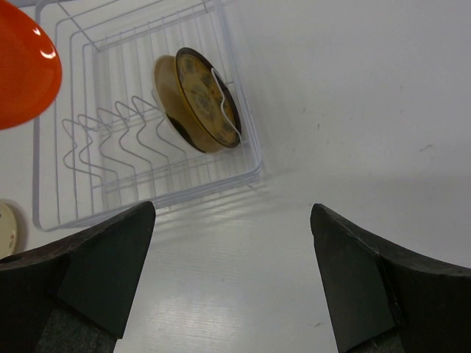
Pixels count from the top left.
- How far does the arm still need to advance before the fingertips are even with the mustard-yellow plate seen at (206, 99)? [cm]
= 25.9
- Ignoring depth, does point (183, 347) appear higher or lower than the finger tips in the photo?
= Lower.
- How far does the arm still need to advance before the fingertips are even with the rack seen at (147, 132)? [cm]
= 29.2
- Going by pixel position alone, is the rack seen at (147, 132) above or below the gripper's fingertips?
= Above.
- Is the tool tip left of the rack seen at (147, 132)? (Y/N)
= N.
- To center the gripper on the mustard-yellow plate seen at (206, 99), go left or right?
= left
